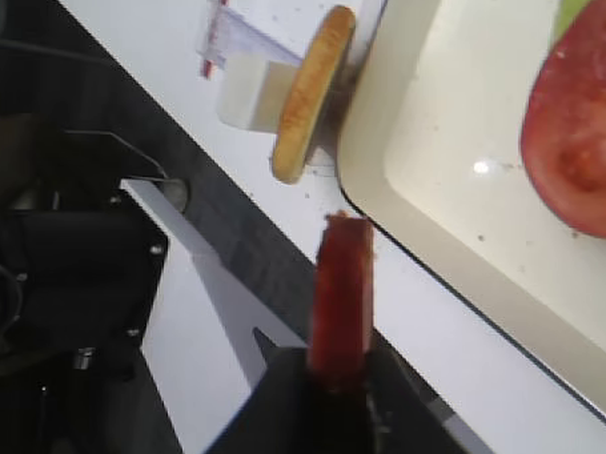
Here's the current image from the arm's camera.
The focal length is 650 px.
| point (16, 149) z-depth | 1.62 meters |
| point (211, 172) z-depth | 1.84 meters |
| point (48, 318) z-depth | 0.43 meters |
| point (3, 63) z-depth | 3.42 meters |
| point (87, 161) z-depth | 1.74 meters |
